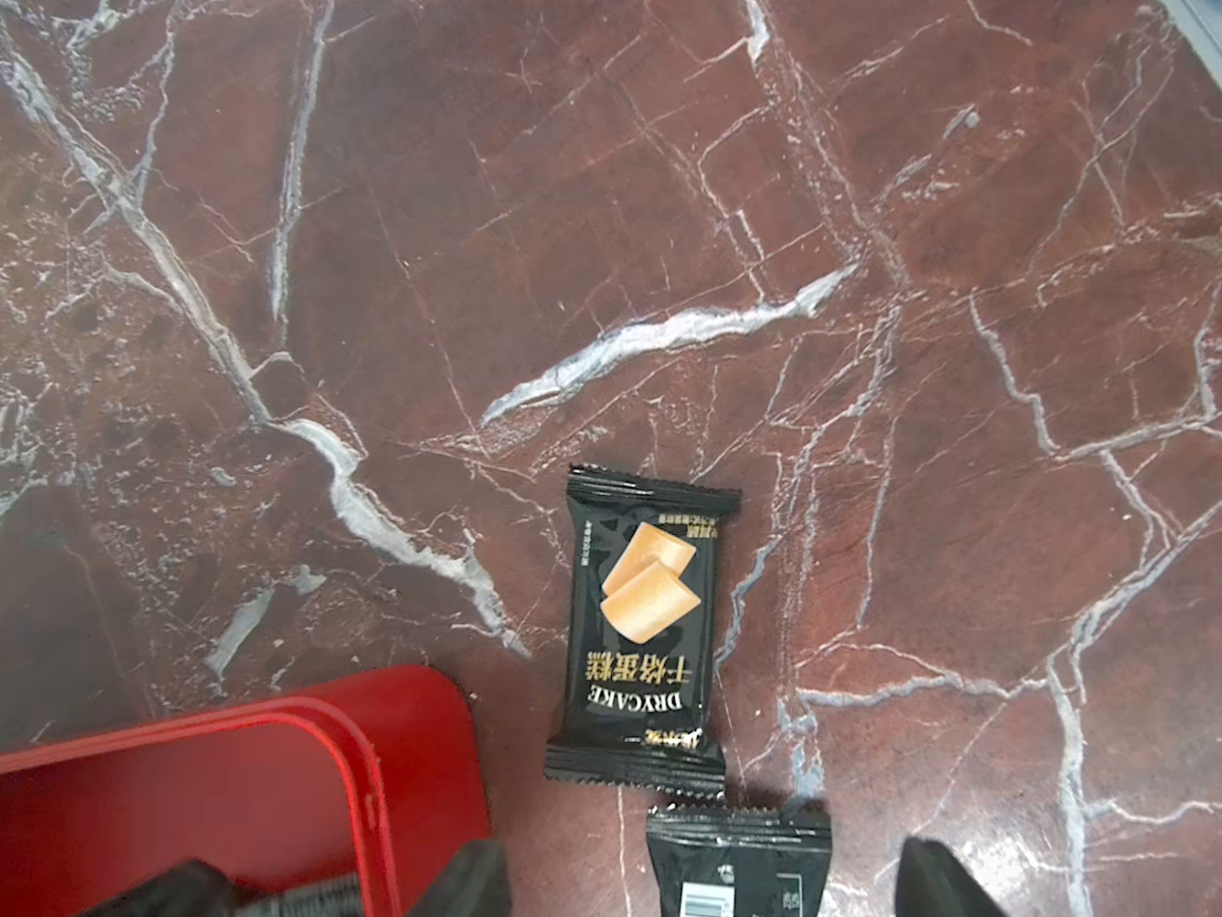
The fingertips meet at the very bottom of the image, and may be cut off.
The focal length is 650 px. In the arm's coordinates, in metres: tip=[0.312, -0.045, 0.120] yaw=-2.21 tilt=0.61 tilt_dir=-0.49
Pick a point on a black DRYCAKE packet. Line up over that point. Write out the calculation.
Black DRYCAKE packet: at (641, 626)
Where the gripper would land: (736, 726)
Offset right in the image ≈ -0.028 m
Offset up in the image ≈ 0.029 m
Image right, in the arm's axes = (cos(yaw), sin(yaw)) = (cos(-2.21), sin(-2.21)) = (-0.597, -0.803)
Image up, in the arm's axes = (-sin(yaw), cos(yaw)) = (0.803, -0.597)
Move = offset right · image right + offset up · image up = -0.028 · (-0.597, -0.803) + 0.029 · (0.803, -0.597) = (0.040, 0.005) m
Target = tip + move = (0.312, -0.045) + (0.040, 0.005) = (0.352, -0.040) m
Length of the move = √(0.040² + 0.005²) = 0.040 m
Lined up before moving (within 0.02 m)? 0.040 ≥ 0.02, so no
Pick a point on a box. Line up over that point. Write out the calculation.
Box: at (38, 814)
Where the gripper would land: (736, 726)
Offset right in the image ≈ -0.237 m
Offset up in the image ≈ -0.034 m
Image right, in the arm's axes = (cos(yaw), sin(yaw)) = (cos(-2.21), sin(-2.21)) = (-0.597, -0.803)
Image up, in the arm's axes = (-sin(yaw), cos(yaw)) = (0.803, -0.597)
Move = offset right · image right + offset up · image up = -0.237 · (-0.597, -0.803) + (-0.034) · (0.803, -0.597) = (0.114, 0.211) m
Target = tip + move = (0.312, -0.045) + (0.114, 0.211) = (0.426, 0.166) m
Length of the move = √(0.114² + 0.211²) = 0.240 m
Lined up before moving (within 0.02 m)? 0.240 ≥ 0.02, so no
